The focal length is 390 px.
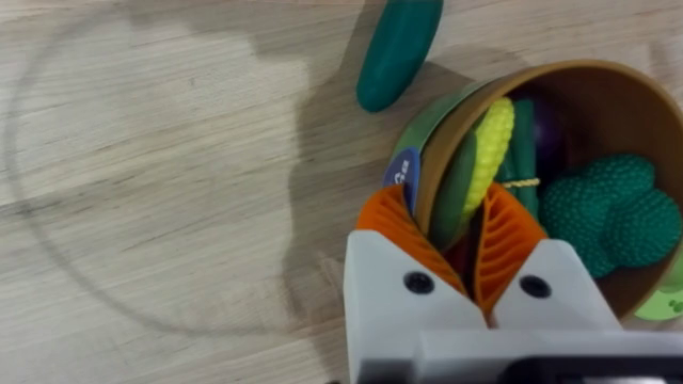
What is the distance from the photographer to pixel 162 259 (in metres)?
0.25

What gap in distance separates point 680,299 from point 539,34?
0.24 metres

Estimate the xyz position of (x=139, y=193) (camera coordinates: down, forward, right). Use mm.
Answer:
(-1, 234, -120)

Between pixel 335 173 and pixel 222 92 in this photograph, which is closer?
pixel 222 92

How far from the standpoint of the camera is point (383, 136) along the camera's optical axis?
0.25 metres

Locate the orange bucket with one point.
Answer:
[598, 86]

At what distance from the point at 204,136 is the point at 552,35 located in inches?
8.92

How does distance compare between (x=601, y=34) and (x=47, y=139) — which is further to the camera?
(x=601, y=34)

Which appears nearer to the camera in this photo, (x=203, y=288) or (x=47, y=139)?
(x=47, y=139)

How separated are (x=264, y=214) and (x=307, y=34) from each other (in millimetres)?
113

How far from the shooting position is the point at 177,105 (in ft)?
0.73

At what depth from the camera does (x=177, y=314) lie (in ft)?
0.85

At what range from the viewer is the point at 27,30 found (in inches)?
7.99

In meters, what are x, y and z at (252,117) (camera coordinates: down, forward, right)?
(-0.047, 0.232, -0.051)

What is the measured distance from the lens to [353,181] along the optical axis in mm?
253

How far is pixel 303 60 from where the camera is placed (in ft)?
0.75

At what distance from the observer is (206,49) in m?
0.22

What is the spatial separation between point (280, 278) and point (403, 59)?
16.0 cm
